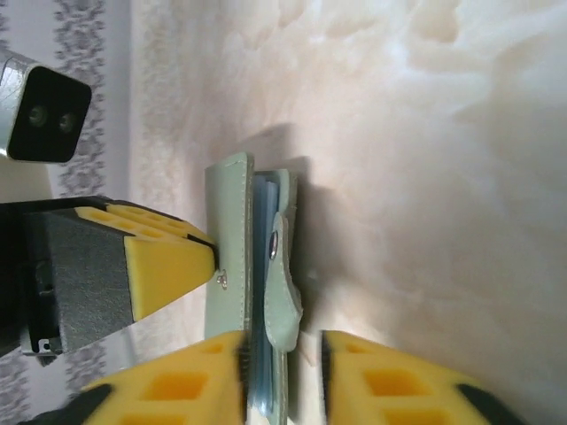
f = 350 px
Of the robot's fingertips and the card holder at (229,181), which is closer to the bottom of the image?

the robot's fingertips

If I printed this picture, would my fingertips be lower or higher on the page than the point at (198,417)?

higher

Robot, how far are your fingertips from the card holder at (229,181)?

0.078 metres

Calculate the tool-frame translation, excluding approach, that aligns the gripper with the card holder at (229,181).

left 0.023 metres, then up 0.021 metres

